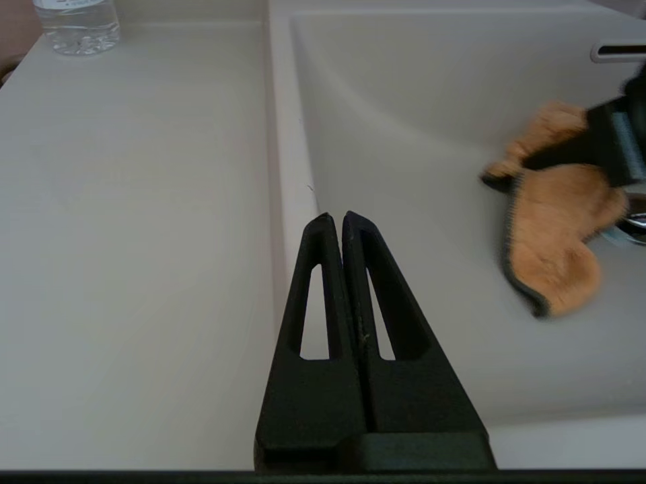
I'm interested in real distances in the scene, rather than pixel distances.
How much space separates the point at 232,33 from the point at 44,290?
1.081 ft

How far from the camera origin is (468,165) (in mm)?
416

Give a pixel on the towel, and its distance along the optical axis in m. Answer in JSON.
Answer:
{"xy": [554, 248], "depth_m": 0.316}

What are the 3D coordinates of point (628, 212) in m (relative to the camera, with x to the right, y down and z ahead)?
(0.253, -0.025, 0.373)

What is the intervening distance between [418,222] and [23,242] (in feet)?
0.927

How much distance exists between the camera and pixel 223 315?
0.234 m

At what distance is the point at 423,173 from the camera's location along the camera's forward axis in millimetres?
399

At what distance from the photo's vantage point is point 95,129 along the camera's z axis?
33.3cm

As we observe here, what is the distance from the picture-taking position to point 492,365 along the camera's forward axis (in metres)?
0.290

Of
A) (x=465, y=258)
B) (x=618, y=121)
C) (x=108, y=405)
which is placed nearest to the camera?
(x=108, y=405)

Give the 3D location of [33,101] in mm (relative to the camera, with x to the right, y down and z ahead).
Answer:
(-245, -120, 355)

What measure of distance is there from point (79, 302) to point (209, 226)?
8.7 cm

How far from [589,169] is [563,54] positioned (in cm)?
13.0

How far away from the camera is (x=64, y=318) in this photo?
0.744 feet

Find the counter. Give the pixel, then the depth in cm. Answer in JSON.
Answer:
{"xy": [70, 235], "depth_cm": 26.4}

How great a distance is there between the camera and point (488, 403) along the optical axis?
10.72 inches

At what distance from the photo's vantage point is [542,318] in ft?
1.042

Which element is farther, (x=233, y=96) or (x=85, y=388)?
(x=233, y=96)

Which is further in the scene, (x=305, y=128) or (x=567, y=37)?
(x=567, y=37)
